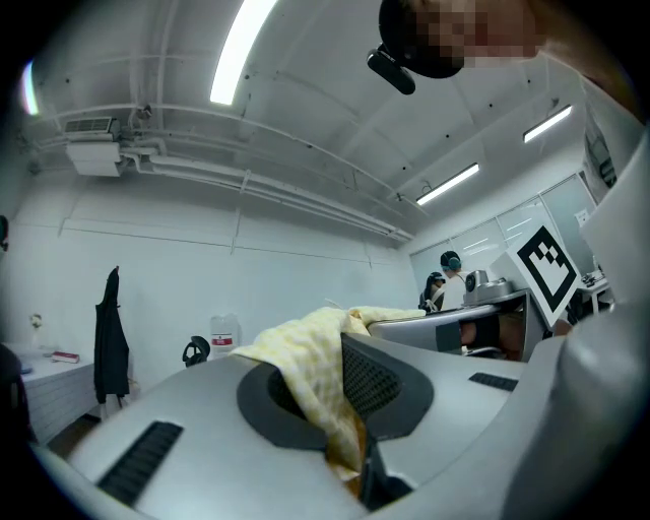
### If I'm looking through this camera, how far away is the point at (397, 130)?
The point at (397, 130) sits about 187.6 centimeters away.

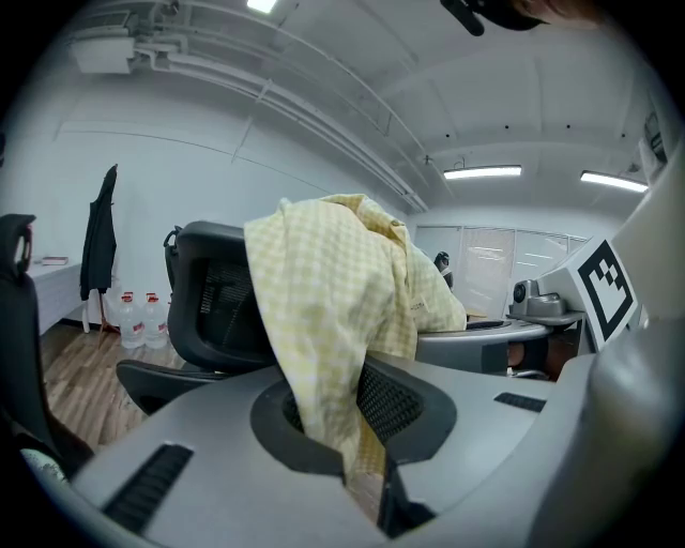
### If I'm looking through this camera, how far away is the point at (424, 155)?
The point at (424, 155) sits about 250.4 centimeters away.

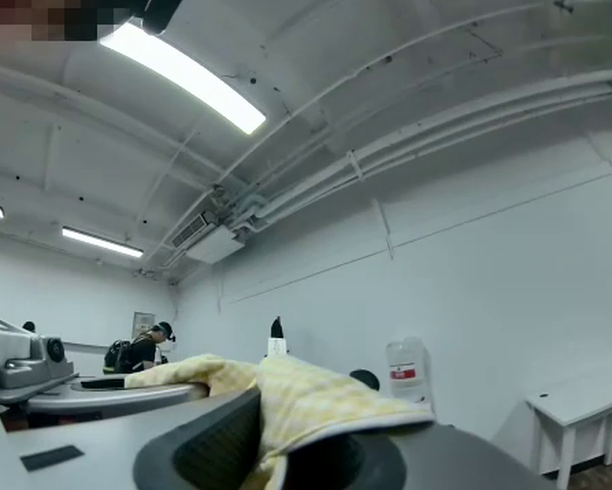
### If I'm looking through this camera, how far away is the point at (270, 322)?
The point at (270, 322) sits about 223.8 centimeters away.

